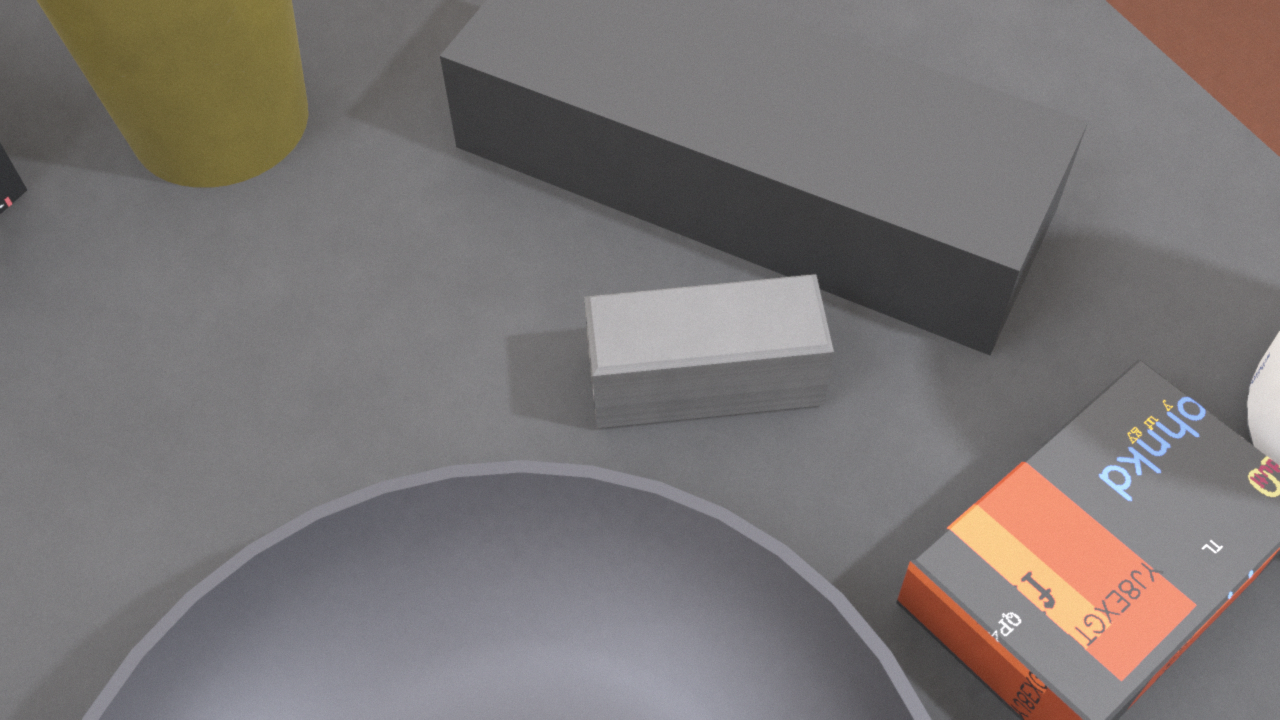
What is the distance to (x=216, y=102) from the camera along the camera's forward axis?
360 millimetres

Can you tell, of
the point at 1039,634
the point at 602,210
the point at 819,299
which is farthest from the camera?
the point at 602,210

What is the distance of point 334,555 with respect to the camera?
296 millimetres

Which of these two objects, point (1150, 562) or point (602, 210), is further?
point (602, 210)

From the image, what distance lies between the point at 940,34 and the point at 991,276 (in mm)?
119

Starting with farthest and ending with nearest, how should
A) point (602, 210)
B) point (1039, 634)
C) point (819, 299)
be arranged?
1. point (602, 210)
2. point (819, 299)
3. point (1039, 634)

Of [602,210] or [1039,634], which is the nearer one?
[1039,634]

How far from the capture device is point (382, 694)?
0.298 metres

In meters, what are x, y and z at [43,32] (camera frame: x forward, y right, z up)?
(0.425, -0.183, 0.100)

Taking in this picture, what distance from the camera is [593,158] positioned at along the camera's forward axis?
1.211 ft

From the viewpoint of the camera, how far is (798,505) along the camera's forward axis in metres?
0.330

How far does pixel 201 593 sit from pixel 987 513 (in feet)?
0.547

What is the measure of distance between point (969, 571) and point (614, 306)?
102 millimetres

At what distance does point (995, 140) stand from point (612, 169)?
0.324ft

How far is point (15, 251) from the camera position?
0.377 m

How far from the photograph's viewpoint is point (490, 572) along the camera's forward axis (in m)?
0.303

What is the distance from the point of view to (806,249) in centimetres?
35.6

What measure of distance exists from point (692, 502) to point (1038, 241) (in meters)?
0.124

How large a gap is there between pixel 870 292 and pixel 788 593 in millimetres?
100

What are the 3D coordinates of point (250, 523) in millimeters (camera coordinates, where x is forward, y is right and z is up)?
(329, -92, -39)

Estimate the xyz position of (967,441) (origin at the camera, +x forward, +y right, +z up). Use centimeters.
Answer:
(33.9, 8.0, -2.0)

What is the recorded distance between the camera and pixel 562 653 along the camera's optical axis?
30.2 cm
